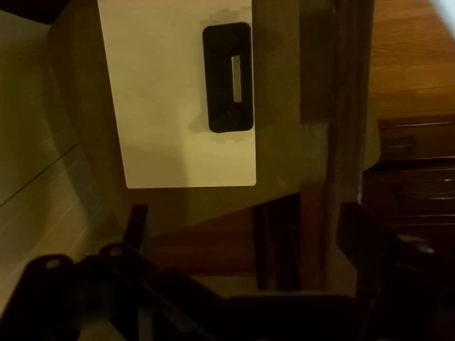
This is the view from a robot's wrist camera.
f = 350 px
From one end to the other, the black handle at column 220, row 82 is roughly 13 centimeters.
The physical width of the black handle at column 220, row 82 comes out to 6 centimeters.
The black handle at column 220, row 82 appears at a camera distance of 45 centimeters.
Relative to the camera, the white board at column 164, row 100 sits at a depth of 49 centimeters.
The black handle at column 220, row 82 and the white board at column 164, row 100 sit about 8 centimeters from each other.
